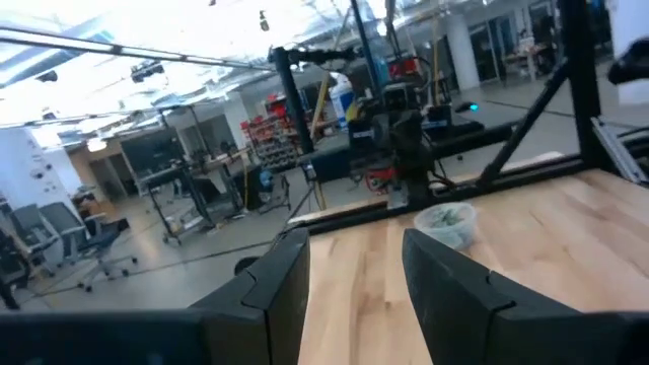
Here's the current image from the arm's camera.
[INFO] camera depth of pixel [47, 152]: 4.21 m
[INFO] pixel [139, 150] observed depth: 3.62 m
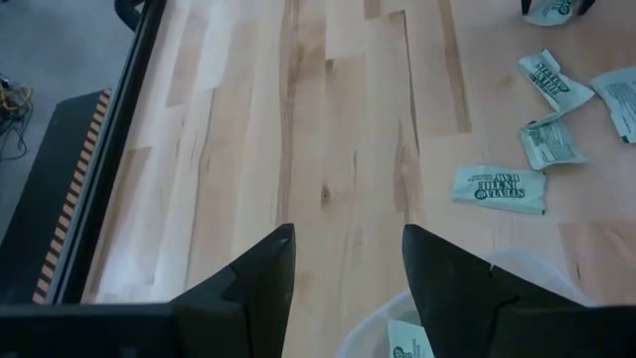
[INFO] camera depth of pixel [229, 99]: 0.38 m
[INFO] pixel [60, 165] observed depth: 1.94 m
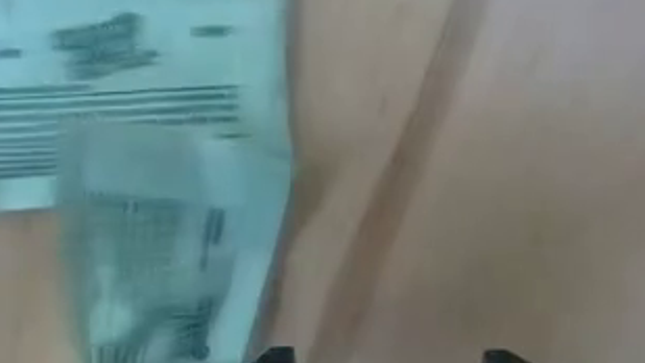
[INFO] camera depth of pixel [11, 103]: 0.11 m
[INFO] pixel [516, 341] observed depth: 0.11 m
